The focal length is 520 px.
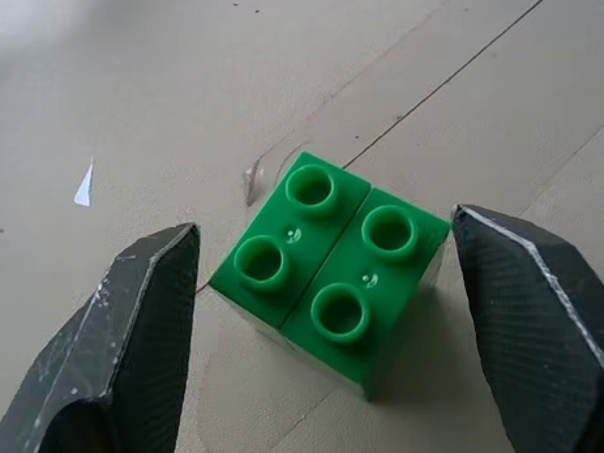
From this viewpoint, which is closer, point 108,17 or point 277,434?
point 277,434

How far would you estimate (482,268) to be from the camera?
100 millimetres

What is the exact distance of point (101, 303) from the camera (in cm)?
6.9

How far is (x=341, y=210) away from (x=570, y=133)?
2.90 inches

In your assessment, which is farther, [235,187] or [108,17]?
[108,17]

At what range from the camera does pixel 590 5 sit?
0.490 feet

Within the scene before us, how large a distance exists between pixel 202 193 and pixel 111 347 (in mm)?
87

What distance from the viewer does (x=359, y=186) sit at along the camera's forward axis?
99mm

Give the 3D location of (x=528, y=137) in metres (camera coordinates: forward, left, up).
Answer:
(0.135, -0.059, 0.023)

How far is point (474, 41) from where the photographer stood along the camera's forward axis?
151 millimetres

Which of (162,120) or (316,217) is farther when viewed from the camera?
(162,120)

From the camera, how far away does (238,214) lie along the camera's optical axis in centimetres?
14.1

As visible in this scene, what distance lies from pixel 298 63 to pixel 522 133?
6.9 cm

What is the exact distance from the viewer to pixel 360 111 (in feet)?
0.486

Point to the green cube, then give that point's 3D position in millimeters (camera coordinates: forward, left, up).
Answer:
[328,270], at (95, -5, -8)

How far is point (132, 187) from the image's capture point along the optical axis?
152 mm

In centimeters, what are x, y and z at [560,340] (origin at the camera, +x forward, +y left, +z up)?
(6.8, -3.3, -1.5)

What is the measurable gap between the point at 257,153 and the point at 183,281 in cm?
6.2
